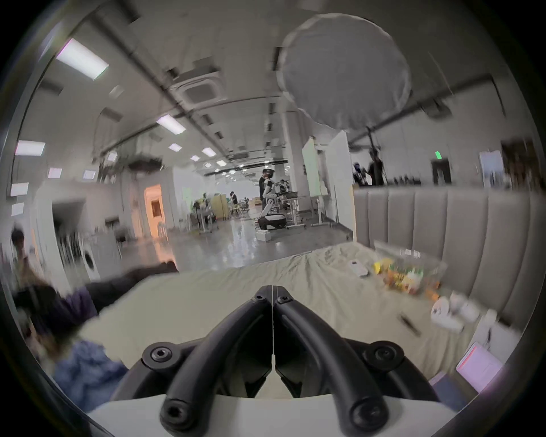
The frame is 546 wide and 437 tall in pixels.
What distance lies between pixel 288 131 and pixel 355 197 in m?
5.586

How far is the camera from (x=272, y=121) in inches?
249.71

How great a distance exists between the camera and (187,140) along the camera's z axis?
6.057m

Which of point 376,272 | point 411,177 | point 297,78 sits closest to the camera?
point 376,272

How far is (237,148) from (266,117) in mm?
2233

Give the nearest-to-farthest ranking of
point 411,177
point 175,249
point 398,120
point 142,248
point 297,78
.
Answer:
point 297,78, point 175,249, point 142,248, point 398,120, point 411,177

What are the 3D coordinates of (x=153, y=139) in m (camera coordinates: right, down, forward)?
(-5.391, -3.577, 5.372)

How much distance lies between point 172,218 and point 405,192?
762.9 centimetres

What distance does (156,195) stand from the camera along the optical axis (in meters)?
6.077

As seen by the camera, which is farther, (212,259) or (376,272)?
(212,259)

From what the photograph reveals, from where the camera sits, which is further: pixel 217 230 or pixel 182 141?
pixel 182 141

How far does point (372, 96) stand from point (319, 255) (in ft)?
3.422

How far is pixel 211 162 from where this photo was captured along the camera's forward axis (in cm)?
727.8

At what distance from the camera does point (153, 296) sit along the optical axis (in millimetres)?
632

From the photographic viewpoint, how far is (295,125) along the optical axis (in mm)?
5564

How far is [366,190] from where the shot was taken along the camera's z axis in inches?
31.70

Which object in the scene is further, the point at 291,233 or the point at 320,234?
the point at 291,233

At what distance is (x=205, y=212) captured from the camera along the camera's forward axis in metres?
5.896

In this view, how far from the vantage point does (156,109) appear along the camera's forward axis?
3.152 metres

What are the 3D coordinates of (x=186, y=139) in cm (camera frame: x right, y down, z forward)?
(-382.7, -348.9, 593.6)

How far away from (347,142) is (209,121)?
600.8 centimetres

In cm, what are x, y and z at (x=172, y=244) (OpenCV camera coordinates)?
(-309.5, 78.3, 432.3)

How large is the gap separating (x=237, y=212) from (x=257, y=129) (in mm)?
3982
